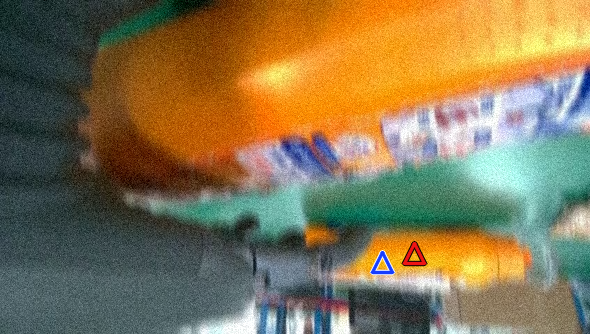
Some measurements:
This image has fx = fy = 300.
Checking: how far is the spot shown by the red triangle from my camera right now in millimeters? 391 mm.
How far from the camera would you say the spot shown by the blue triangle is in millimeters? 402 mm.
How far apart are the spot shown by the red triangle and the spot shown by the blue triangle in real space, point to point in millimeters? 43 mm.
